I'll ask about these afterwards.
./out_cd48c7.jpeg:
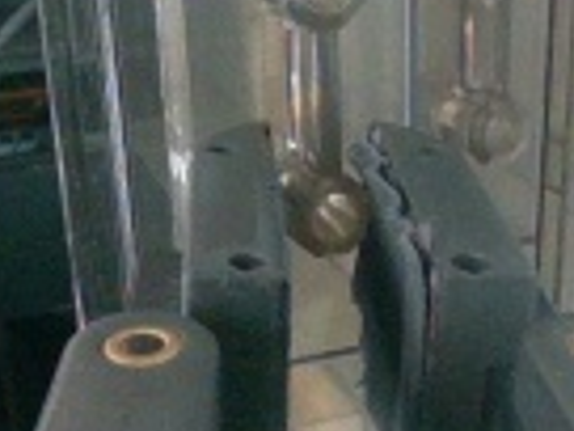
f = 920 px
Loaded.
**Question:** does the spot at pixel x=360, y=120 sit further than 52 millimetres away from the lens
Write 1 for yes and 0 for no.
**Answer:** 1

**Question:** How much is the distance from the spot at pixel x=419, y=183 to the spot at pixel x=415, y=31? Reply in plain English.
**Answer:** A straight line from the spot at pixel x=419, y=183 to the spot at pixel x=415, y=31 would be 28 millimetres long.

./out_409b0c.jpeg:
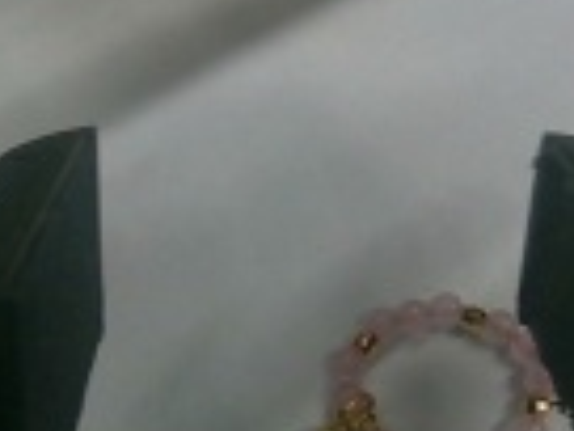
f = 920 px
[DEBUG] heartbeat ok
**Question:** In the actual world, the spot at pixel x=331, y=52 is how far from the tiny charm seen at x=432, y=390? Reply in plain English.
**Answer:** The vector from the spot at pixel x=331, y=52 to the tiny charm seen at x=432, y=390 has a length of 56 millimetres.

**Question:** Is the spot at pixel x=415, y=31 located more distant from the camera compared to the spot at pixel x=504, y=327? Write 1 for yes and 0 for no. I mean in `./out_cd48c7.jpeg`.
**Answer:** 1

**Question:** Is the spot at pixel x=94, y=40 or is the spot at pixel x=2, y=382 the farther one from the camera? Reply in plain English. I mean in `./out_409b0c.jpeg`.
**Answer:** From the camera's viewpoint, the farther of the spot at pixel x=94, y=40 and the spot at pixel x=2, y=382 is the spot at pixel x=94, y=40.

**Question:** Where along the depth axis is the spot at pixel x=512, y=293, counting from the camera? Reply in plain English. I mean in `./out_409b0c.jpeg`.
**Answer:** Seen from the camera, the spot at pixel x=512, y=293 lies at a depth of 131 millimetres.

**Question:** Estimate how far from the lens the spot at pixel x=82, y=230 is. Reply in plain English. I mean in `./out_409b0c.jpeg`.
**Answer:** The spot at pixel x=82, y=230 is at a depth of 95 millimetres.

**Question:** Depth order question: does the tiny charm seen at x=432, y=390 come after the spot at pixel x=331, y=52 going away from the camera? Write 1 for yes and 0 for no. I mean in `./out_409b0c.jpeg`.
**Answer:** 0

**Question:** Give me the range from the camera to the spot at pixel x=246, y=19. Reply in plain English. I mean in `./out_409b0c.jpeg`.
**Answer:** The spot at pixel x=246, y=19 appears at a camera distance of 151 millimetres.

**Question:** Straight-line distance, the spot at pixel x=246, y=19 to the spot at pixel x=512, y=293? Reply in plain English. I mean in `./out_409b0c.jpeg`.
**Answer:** The 3D distance between the spot at pixel x=246, y=19 and the spot at pixel x=512, y=293 comes to 61 millimetres.

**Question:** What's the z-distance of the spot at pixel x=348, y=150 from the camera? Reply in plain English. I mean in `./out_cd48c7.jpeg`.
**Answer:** The spot at pixel x=348, y=150 lies at roughly 110 millimetres from the camera.

